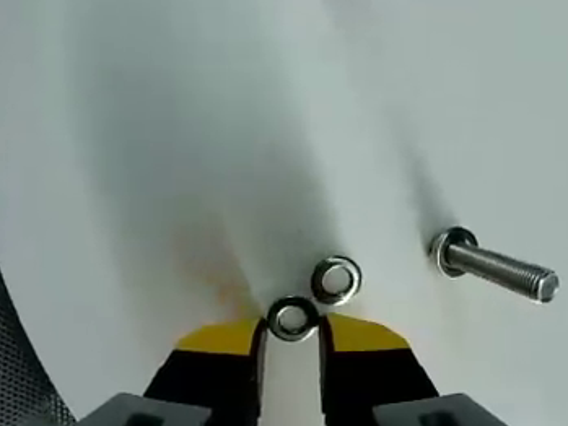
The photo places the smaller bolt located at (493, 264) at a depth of 10 centimetres.
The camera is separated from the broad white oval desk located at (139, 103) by 12 centimetres.
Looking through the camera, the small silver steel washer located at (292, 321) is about 13 centimetres away.
